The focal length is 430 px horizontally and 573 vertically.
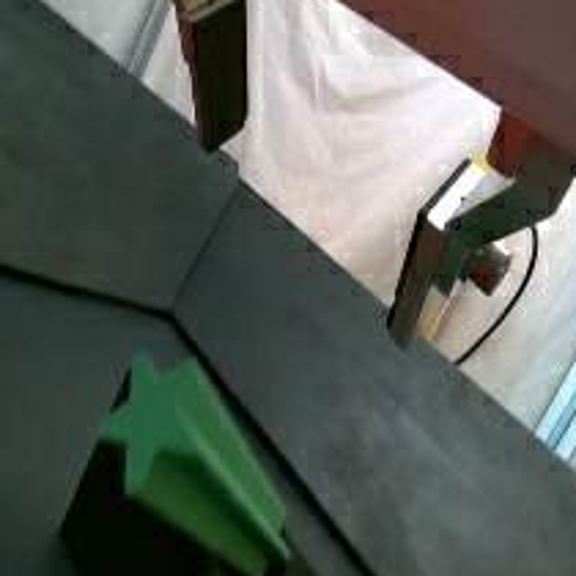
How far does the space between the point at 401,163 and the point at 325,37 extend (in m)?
0.241

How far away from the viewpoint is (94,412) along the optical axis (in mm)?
296

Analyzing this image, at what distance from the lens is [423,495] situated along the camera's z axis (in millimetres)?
388

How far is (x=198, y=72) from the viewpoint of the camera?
0.424 feet

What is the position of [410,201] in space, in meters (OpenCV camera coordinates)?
(0.179, -0.095, 0.637)

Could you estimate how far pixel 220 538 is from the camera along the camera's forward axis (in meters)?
0.183

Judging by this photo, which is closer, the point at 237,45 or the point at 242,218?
the point at 237,45

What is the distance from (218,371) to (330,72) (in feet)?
1.533

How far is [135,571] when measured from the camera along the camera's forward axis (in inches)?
7.16

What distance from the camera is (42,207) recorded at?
0.382 meters

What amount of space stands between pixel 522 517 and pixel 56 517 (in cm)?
37.2

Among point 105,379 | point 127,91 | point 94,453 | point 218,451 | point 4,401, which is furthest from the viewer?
point 127,91

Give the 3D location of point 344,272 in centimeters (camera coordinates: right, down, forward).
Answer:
(7.1, -1.4, 54.7)

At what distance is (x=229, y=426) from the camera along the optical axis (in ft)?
0.547

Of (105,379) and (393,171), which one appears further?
(393,171)

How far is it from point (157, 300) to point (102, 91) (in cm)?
17.9

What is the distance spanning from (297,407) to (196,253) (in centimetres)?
21.4

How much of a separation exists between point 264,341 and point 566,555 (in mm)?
314

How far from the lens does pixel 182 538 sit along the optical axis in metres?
0.171

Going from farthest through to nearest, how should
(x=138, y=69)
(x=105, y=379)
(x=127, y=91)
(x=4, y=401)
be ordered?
(x=138, y=69) → (x=127, y=91) → (x=105, y=379) → (x=4, y=401)

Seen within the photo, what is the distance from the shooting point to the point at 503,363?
53.8 cm

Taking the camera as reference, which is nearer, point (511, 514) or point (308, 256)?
point (511, 514)

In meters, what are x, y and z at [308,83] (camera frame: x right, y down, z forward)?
(0.036, -0.267, 0.753)
